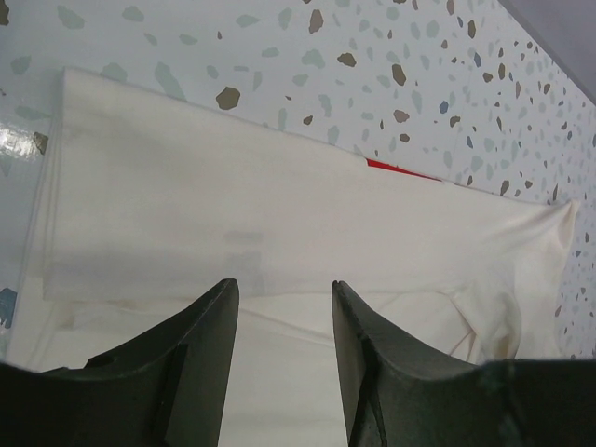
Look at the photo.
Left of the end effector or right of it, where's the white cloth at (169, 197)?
left
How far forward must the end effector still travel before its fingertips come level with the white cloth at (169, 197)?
9.2 cm
